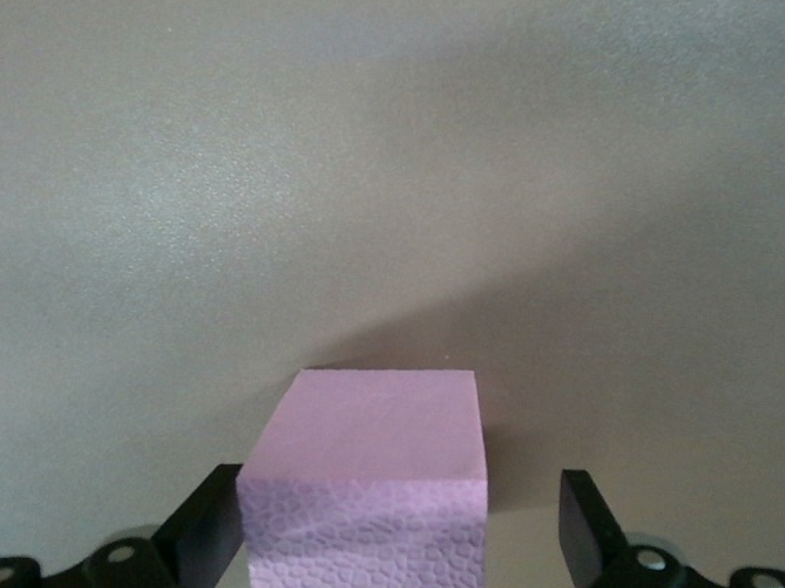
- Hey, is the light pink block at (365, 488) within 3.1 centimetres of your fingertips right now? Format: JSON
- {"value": false}
